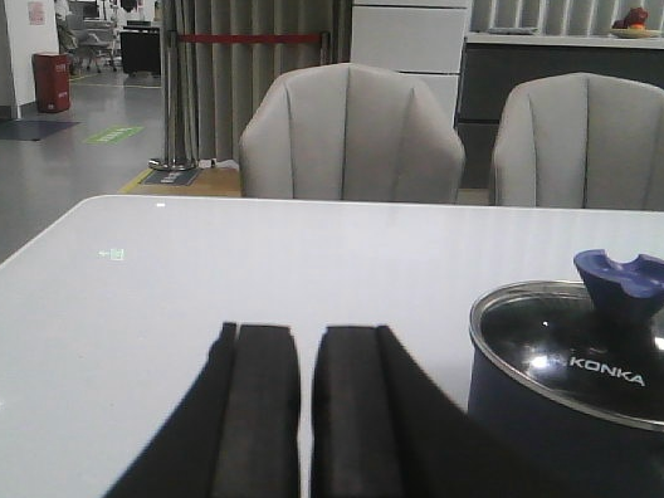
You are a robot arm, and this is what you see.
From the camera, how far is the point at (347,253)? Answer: Its depth is about 73.6 centimeters.
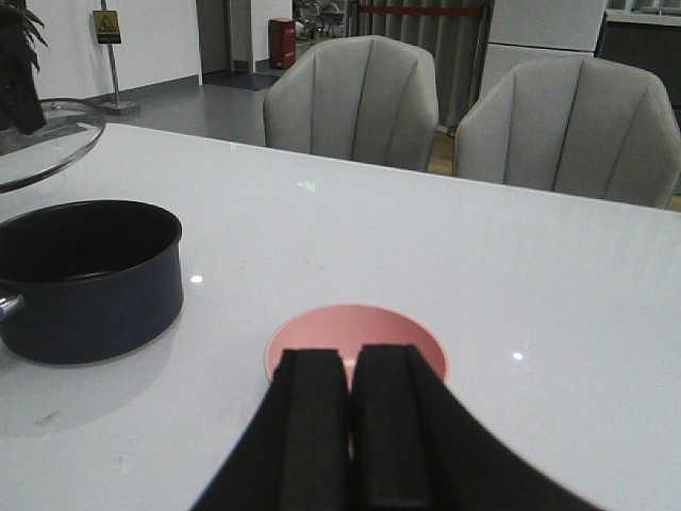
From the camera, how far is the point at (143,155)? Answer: Its depth is about 95.3 centimeters.
